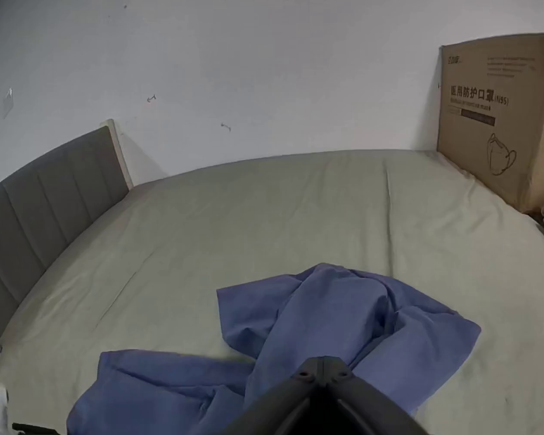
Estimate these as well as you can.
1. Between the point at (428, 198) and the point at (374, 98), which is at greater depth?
The point at (374, 98)
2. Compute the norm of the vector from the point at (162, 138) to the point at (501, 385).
1336 millimetres
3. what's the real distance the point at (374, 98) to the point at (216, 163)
738 millimetres
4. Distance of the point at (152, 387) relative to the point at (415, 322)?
309 millimetres
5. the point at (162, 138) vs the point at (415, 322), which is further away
The point at (162, 138)
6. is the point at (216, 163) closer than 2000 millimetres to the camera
Yes
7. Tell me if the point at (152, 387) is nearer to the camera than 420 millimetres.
Yes
